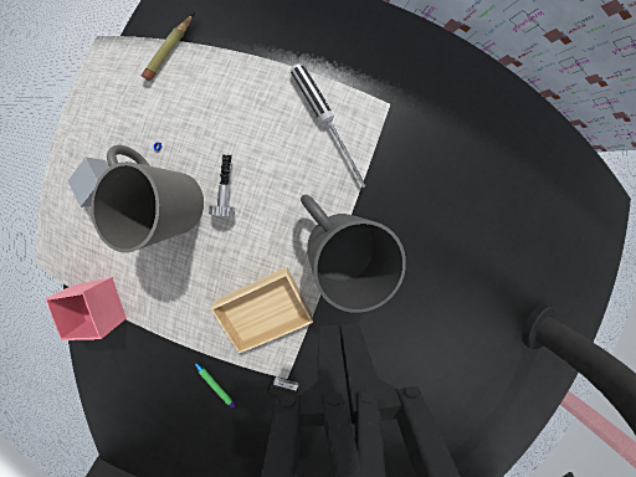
In the real scene, the cube located at <86, 179> and the bolt located at <224, 190> are separated by 179 millimetres, point to point.
In this image, the depth of the tray located at <262, 311> is roughly 311 millimetres.
A string stretched from the pen located at <215, 385> to the spot at <441, 184> would measure 408 millimetres.
Along the camera's viewing axis, the pen located at <215, 385> is 317 millimetres out.
